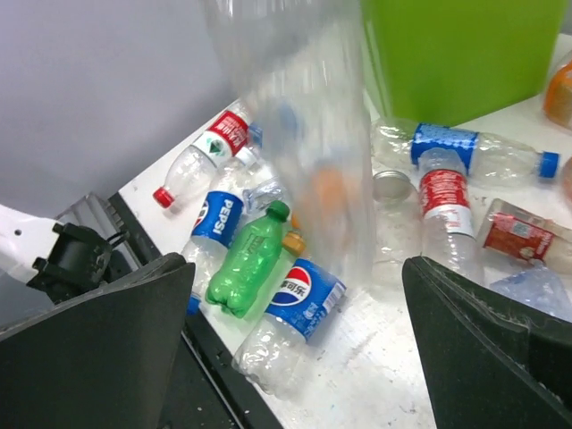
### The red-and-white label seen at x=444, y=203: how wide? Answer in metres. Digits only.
0.047

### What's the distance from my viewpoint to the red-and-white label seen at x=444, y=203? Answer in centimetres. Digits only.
41.1

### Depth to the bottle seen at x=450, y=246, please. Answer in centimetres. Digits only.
39.2

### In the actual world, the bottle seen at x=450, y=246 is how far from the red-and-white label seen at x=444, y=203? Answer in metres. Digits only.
0.048

